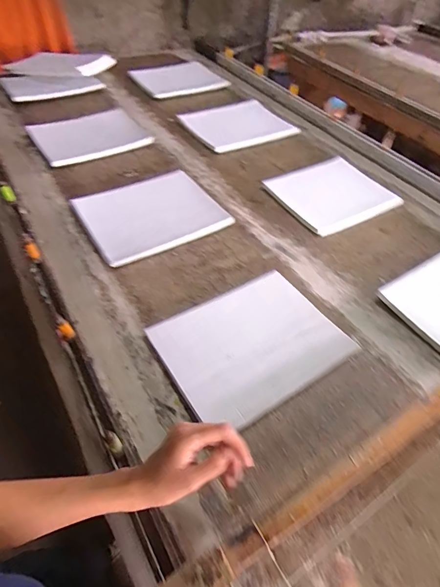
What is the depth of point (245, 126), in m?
1.06
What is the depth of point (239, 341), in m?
0.58
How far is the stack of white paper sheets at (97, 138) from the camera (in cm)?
97.7
